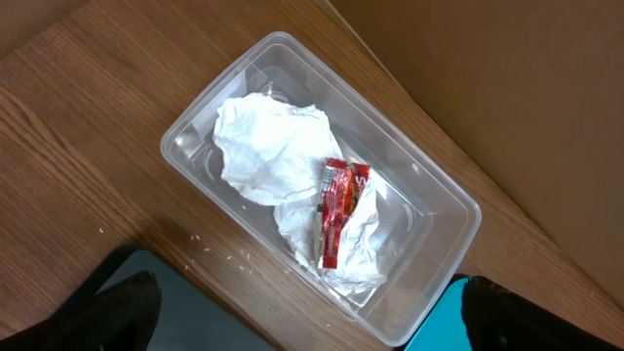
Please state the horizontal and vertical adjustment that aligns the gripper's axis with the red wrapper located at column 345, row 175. 4.0cm to the right / 10.3cm down.
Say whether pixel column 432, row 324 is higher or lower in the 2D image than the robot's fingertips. Lower.
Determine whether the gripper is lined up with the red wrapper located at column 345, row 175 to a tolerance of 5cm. No.
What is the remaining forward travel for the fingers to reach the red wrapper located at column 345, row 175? 28.8cm.
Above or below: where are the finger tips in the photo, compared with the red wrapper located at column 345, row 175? Below.
